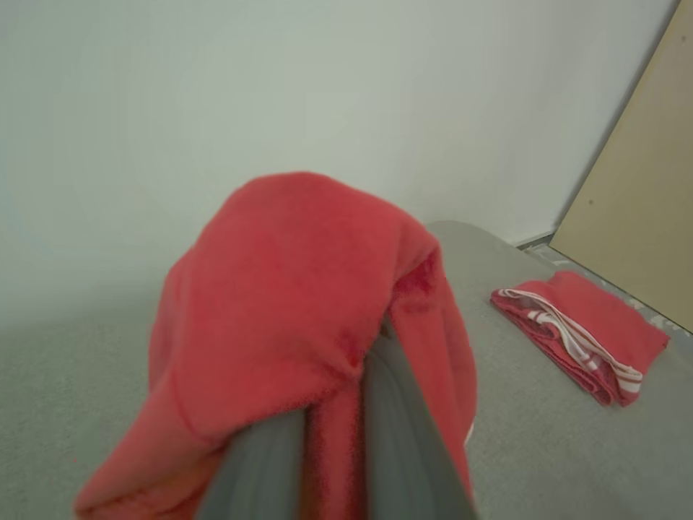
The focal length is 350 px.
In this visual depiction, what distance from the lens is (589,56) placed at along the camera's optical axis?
2.872 feet

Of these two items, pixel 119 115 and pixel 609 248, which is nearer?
pixel 119 115

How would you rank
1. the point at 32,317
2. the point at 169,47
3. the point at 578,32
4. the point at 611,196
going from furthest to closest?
the point at 611,196 → the point at 578,32 → the point at 32,317 → the point at 169,47

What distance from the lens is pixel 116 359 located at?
0.955 feet

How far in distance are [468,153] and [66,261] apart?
77.6 centimetres

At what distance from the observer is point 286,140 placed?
0.530 metres

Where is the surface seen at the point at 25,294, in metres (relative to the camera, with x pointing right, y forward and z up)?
(-0.409, 0.412, -0.043)

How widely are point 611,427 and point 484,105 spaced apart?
64.4 cm

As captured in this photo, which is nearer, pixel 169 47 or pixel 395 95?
pixel 169 47

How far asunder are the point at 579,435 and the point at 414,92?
1.841 ft

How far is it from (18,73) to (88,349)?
0.281 meters

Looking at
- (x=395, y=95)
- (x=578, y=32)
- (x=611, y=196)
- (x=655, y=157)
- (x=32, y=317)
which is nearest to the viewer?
(x=32, y=317)

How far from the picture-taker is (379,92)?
586 mm

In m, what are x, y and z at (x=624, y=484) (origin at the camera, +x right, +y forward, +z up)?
(0.234, 0.282, -0.189)

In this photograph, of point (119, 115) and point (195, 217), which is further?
point (195, 217)

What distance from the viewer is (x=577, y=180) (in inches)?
48.14

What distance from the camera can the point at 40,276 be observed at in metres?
0.413

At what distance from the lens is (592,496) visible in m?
0.268

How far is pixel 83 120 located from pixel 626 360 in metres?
0.638

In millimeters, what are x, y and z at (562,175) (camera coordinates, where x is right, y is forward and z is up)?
(689, 1139, 268)

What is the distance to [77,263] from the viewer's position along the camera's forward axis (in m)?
0.434

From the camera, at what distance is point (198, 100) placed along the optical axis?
0.431m

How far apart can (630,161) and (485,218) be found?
20.10 inches
